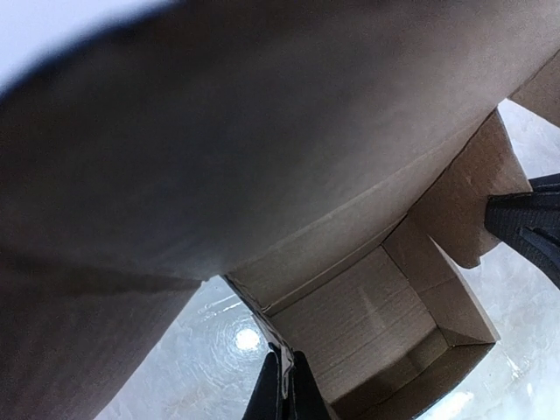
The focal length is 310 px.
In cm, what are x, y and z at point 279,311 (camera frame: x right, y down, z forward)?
(-0.1, 7.0, 20.5)

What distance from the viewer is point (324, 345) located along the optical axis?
0.631ft

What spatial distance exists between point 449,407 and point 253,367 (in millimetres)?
151

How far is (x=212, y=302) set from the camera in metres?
0.23

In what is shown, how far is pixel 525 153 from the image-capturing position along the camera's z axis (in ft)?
0.88

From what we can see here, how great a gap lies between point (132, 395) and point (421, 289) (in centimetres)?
23.3

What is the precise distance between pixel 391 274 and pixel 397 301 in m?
0.02

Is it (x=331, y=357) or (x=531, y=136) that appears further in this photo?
(x=531, y=136)

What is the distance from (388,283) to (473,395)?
11.7 centimetres

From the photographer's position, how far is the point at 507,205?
9.4 cm

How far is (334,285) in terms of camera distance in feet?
0.70

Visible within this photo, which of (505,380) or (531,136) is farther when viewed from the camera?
(531,136)

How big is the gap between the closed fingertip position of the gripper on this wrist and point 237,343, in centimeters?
13.3

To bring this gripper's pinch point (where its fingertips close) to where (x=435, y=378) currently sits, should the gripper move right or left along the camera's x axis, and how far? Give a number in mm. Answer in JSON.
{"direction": "right", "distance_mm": 94}

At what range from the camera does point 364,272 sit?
0.700 ft

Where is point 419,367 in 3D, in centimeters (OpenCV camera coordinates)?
(9.1, 10.3, 17.1)

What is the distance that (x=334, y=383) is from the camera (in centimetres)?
17.6

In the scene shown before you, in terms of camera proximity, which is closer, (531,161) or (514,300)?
(514,300)

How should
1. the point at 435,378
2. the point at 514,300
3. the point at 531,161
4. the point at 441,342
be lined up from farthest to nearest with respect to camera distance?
1. the point at 531,161
2. the point at 514,300
3. the point at 441,342
4. the point at 435,378

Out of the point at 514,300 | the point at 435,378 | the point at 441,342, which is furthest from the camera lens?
the point at 514,300

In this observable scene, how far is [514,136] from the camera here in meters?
0.28

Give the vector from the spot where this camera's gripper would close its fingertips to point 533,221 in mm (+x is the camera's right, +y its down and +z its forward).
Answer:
(87, -47, -11)

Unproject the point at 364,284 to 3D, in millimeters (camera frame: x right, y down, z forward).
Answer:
(59, 52, 208)

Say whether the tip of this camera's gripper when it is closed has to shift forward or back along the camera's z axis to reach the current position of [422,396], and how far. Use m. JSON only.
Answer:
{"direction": "forward", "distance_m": 0.053}

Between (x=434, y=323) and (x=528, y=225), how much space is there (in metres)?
0.12

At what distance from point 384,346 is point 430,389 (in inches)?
1.72

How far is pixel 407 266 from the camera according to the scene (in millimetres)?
198
